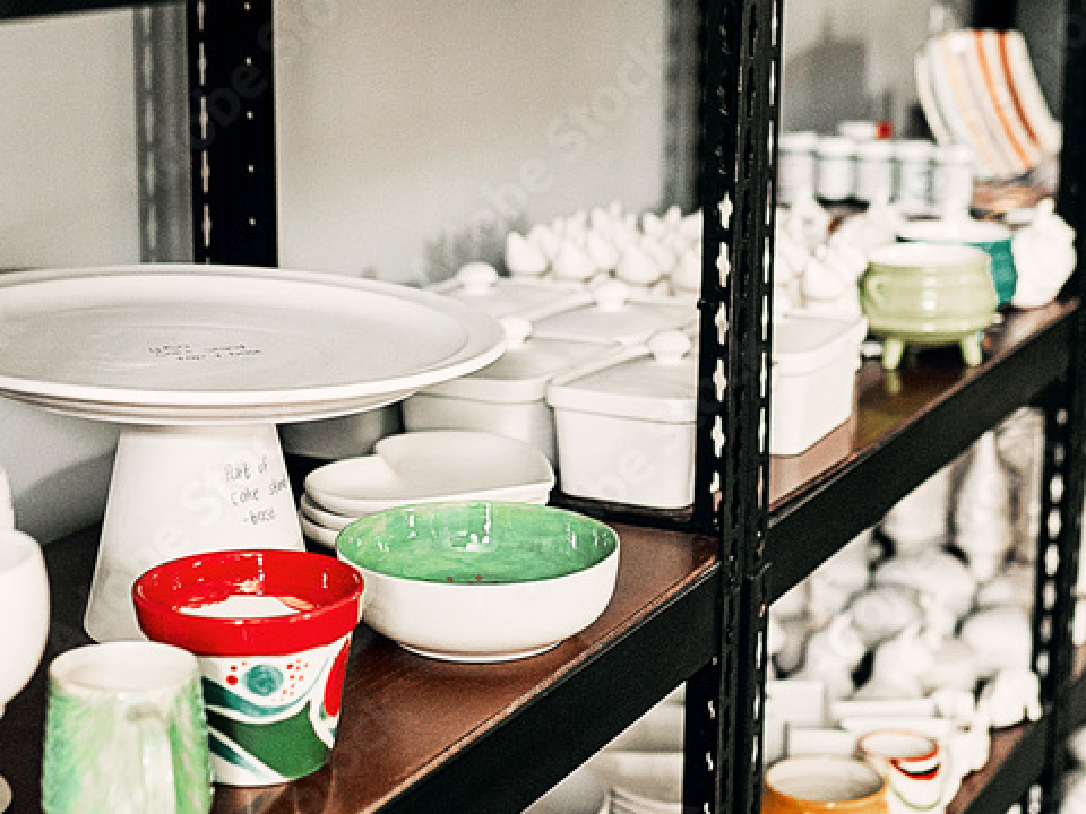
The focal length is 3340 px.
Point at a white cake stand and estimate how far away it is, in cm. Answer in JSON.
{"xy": [188, 383], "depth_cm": 161.8}
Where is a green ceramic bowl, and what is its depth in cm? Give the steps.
Position in the image: (480, 575)
Edges: (338, 552), (616, 577)
Apparent span = √((616 - 338)² + (577 - 552)²) = 279 px
Physical span ≈ 14.3 cm
Distance = focal length × physical span / apparent span = 3340 × 14.3 / 279 = 171.2 cm
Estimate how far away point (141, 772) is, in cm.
142.6
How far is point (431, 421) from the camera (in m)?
1.97
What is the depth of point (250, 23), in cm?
191.8
